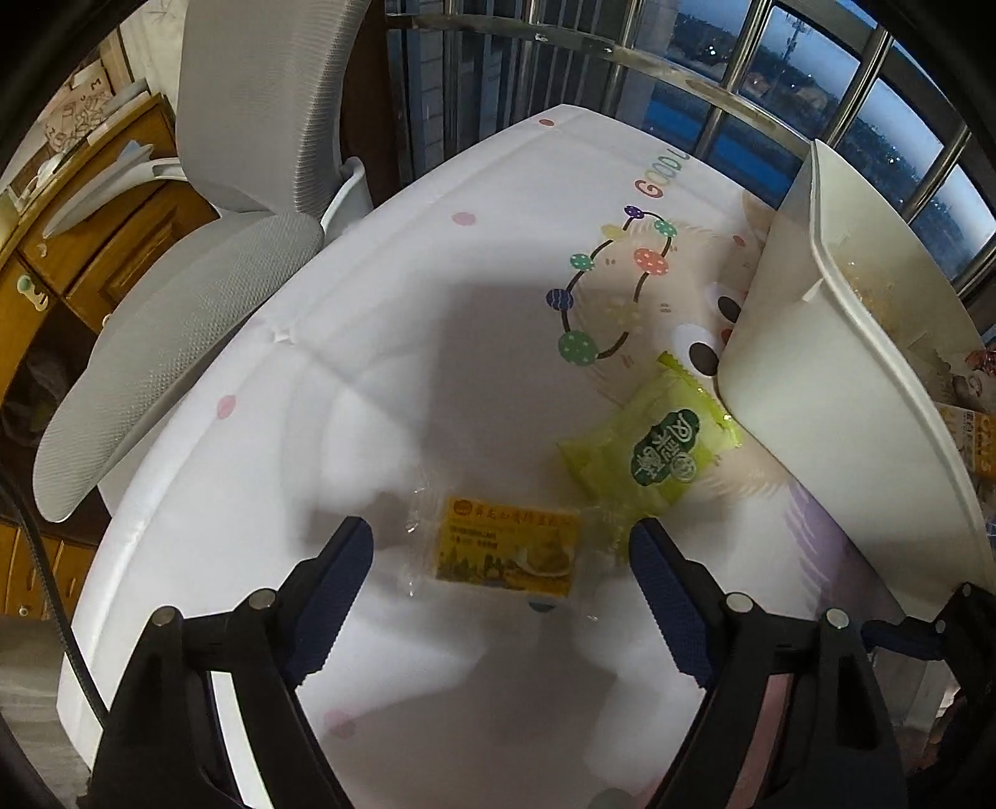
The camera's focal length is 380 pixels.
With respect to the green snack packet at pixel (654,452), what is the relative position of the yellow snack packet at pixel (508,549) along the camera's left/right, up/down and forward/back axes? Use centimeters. 5.2 centimeters to the left, 2.6 centimeters down, 1.9 centimeters back
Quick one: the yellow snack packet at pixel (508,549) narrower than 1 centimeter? no
